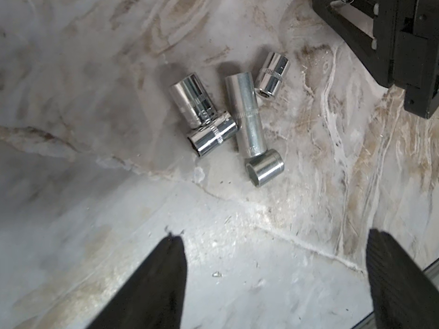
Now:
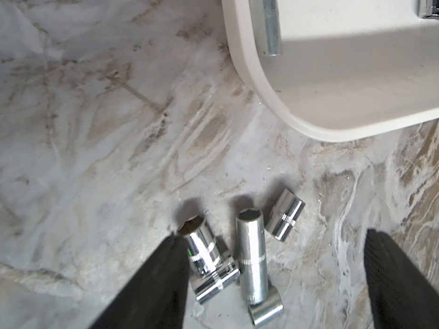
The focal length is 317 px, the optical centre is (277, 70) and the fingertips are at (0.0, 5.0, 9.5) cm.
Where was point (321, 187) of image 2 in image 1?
[303, 60]
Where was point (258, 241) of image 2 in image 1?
[249, 95]
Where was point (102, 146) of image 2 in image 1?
[80, 4]
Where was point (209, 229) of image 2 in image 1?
[200, 82]
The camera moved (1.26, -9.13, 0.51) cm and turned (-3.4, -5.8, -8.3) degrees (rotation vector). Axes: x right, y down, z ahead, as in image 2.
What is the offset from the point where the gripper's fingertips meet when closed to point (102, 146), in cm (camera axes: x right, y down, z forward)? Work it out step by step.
Same point in image 1: (80, 4)
Lens distortion: small
Corrected for the turn = (80, 4) rotated by (3.4, 5.8, 8.3) degrees = (131, -36)
Disparity in y = -36 - 146 = -182 px
Pixels from centre = -36 - 70 = -106 px
Depth = (focal length * move down - pixels from centre * move ahead) / disparity = (317 * (-9.13) - (-106) * 0.51) / (-182) = (-2894.21 - (-54.06)) / (-182) = -2840.15 / (-182) = 15.6 cm
Right of the camera ≈ -8.6 cm
Down from the camera ≈ 3.5 cm
Offset = (right, down, depth) - fingertips = (-8.6, 3.5, 15.6) - (0.0, 5.0, 9.5) = (-8.6, -1.5, 6.1) cm
Would the fingertips close on that exact spot? no
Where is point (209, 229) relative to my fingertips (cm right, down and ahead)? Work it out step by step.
Same point in image 1: (200, 82)
Lens distortion: small
Corrected for the turn = (200, 82) rotated by (3.4, 5.8, 8.3) degrees = (234, 54)
Disparity in y = 54 - 229 = -175 px
Pixels from centre = 54 - 70 = -16 px
Depth = (focal length * move down - pixels from centre * move ahead) / disparity = (317 * (-9.13) - (-16) * 0.51) / (-175) = (-2894.21 - (-8.16)) / (-175) = -2886.05 / (-175) = 16.5 cm
Right of the camera ≈ -3.5 cm
Down from the camera ≈ 7.8 cm
Offset = (right, down, depth) - fingertips = (-3.5, 7.8, 16.5) - (0.0, 5.0, 9.5) = (-3.5, 2.8, 7.0) cm
Would the fingertips close on that exact spot? no
